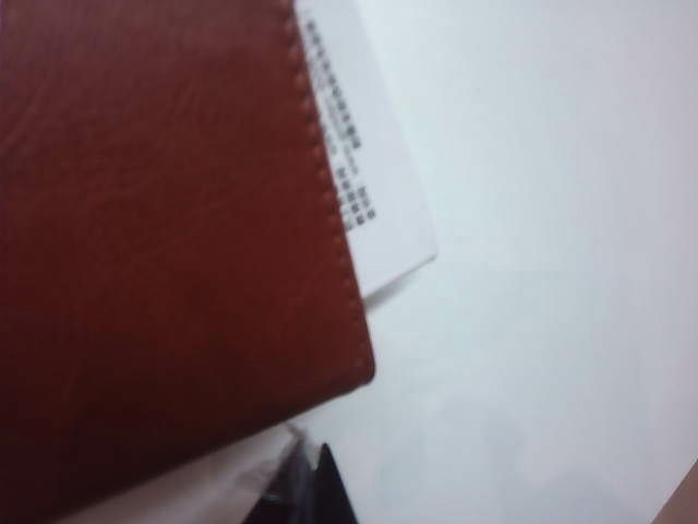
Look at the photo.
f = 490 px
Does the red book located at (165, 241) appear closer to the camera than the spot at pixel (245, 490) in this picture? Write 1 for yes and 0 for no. 1
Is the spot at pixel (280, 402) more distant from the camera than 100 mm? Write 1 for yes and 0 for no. 0
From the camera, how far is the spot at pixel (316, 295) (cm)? Roughly 8.6 cm.
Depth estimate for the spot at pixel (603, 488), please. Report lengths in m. 0.198 m from the camera.
